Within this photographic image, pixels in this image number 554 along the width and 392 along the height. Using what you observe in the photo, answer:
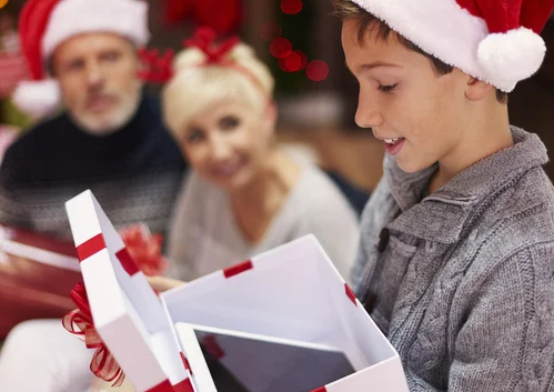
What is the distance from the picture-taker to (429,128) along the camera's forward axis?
83cm

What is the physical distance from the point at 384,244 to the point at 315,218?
0.58 m

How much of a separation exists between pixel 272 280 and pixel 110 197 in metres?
1.04

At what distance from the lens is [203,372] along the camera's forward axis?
2.82ft

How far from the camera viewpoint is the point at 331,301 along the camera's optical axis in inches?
38.4

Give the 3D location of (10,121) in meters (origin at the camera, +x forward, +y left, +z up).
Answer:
(2.36, 0.90, 0.25)

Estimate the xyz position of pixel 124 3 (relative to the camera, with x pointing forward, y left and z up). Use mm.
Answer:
(1754, 381, 481)

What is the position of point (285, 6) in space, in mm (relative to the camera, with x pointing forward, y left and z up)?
(3534, -45, 960)

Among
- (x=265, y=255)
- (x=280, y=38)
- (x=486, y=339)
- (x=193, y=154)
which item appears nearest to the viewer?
(x=486, y=339)

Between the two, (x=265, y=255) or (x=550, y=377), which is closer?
(x=550, y=377)

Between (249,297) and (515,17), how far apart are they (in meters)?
0.51

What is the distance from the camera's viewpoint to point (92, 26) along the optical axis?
171cm

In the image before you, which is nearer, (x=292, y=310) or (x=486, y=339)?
(x=486, y=339)

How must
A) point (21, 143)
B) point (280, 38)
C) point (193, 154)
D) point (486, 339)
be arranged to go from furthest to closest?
point (280, 38), point (21, 143), point (193, 154), point (486, 339)

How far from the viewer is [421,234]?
886 millimetres

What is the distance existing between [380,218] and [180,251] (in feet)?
2.75

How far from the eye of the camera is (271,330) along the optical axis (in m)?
1.02

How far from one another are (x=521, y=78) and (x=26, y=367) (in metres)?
0.96

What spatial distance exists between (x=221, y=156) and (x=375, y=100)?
712 millimetres

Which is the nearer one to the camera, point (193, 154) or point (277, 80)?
point (193, 154)

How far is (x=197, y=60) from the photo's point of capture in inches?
62.0

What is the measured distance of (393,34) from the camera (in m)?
0.80

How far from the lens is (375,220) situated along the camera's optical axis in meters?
1.08
